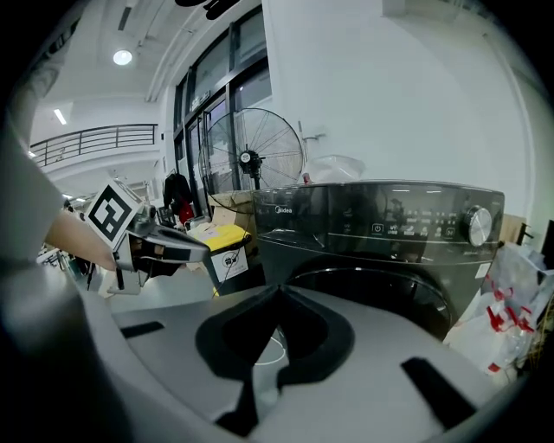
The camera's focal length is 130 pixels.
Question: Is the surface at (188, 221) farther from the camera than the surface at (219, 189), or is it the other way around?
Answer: It would be the surface at (219, 189).

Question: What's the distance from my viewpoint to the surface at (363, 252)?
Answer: The surface at (363, 252) sits about 21.5 cm away.

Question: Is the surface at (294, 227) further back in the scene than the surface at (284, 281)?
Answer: Nope

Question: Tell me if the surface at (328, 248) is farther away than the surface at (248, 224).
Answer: Nope

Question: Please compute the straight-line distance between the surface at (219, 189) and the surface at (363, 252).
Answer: About 241.6 cm, straight-line.

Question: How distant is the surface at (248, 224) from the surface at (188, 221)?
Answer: Somewhere around 80.8 cm.

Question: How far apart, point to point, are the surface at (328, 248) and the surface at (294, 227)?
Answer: They're about 8.5 cm apart.

